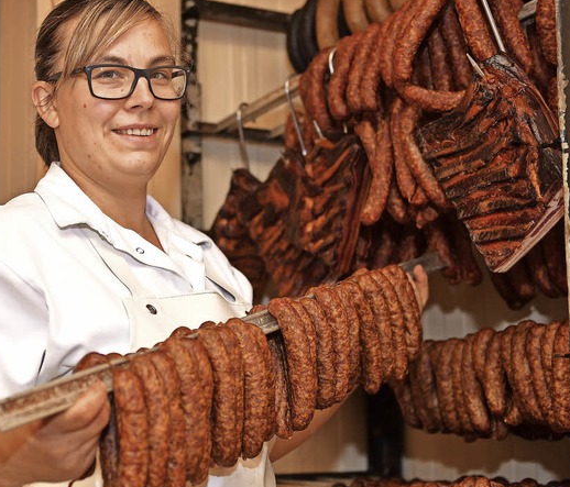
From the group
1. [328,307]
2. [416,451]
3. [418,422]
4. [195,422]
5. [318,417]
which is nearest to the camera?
[195,422]

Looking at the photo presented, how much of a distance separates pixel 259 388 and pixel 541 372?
113 centimetres

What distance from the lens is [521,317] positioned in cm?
408

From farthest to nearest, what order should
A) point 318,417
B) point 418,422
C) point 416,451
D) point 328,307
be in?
point 416,451 > point 418,422 > point 318,417 > point 328,307

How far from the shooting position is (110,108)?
2795 mm

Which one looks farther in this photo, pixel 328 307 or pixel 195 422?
pixel 328 307

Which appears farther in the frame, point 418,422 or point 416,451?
point 416,451

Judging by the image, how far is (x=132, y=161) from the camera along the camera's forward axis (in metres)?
2.83

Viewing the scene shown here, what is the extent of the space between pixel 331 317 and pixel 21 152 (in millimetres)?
2473

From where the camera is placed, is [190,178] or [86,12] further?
[190,178]

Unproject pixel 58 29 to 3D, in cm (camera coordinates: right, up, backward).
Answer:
(-69, 65, -288)

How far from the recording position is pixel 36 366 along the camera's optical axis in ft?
8.22

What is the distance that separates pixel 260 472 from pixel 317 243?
1.22m

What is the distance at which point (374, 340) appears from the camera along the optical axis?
2792 millimetres

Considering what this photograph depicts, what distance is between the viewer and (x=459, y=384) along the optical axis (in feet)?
11.7

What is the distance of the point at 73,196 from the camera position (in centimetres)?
281

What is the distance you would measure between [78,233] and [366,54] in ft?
4.79

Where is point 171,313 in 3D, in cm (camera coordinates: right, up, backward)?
(-34, -21, -279)

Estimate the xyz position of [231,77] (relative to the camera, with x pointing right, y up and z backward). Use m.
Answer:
(-0.29, 0.92, -5.21)

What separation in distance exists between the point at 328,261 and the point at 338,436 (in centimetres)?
149

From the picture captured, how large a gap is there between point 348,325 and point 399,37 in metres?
1.21

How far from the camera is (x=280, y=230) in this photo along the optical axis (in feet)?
14.2

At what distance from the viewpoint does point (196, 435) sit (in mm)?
2270
